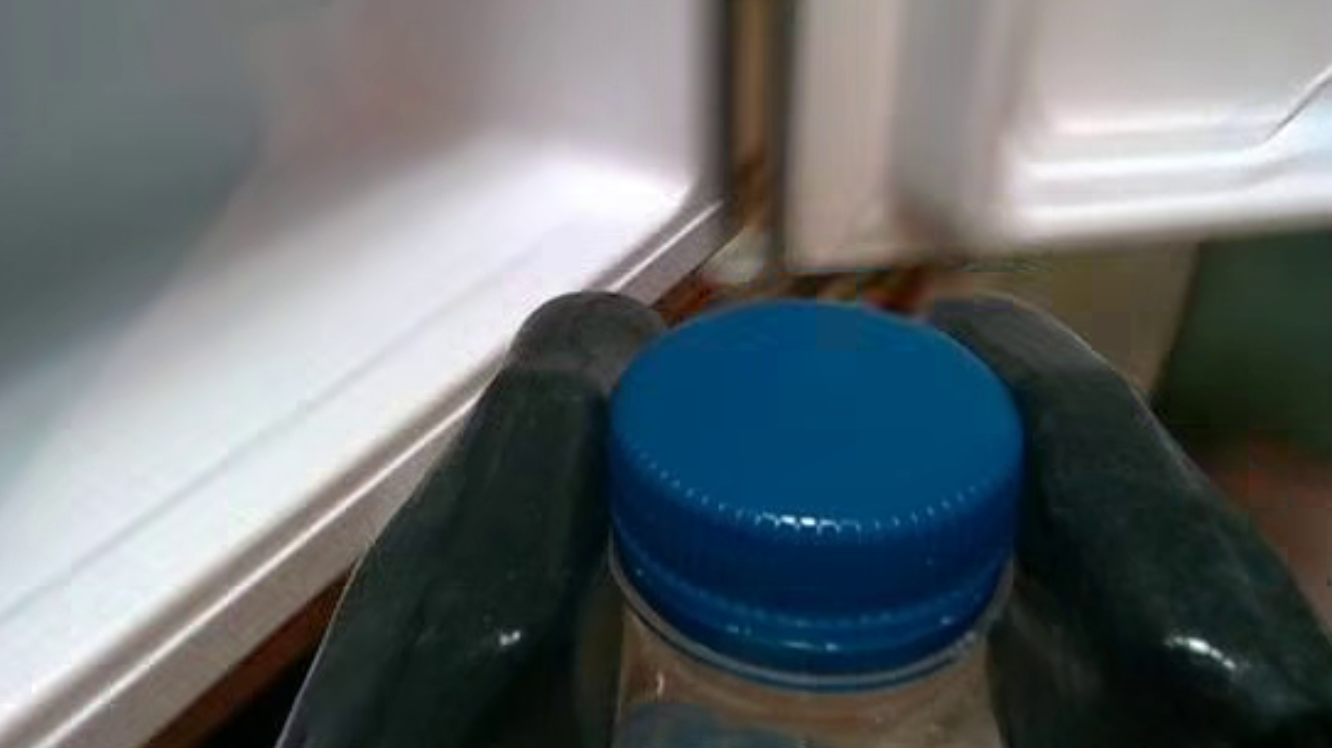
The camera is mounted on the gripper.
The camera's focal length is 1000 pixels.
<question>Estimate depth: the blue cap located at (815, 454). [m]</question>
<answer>Approximately 0.066 m</answer>
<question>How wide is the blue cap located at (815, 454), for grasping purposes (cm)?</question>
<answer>Approximately 2.7 cm</answer>
